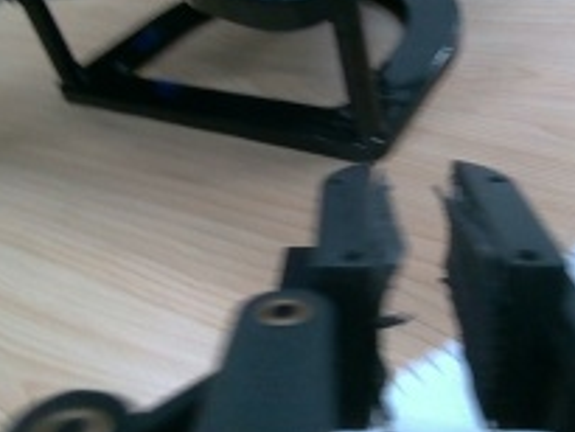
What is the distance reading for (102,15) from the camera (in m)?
0.574

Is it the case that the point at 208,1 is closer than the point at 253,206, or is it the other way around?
the point at 208,1

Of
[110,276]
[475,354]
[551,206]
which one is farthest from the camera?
[110,276]

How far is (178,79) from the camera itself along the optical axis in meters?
0.452

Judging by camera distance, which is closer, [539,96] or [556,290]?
[556,290]

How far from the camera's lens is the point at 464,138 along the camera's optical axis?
329 millimetres

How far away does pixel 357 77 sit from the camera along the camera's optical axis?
0.303m

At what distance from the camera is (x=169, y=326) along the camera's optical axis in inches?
11.27

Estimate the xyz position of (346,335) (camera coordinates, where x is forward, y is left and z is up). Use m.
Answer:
(0.083, -0.008, -0.016)

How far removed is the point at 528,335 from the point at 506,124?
27.7 cm

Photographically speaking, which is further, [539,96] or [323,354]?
[539,96]

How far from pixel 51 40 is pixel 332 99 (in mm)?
204

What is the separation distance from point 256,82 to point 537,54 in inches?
7.42

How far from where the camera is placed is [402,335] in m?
0.251

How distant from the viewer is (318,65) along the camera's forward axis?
42.0 centimetres

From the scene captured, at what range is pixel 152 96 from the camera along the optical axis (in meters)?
0.421

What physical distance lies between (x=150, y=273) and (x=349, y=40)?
0.151m

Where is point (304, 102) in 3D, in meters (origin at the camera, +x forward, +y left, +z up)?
(0.392, -0.012, 0.073)

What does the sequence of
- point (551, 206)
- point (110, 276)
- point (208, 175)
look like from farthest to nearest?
point (208, 175) > point (110, 276) > point (551, 206)

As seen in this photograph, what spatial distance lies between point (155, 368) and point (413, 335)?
11.0 centimetres

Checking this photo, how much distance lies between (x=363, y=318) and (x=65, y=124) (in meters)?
0.402

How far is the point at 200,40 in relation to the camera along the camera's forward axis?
0.489 metres

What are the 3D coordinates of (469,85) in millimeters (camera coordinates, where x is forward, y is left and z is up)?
(364, -113, 81)
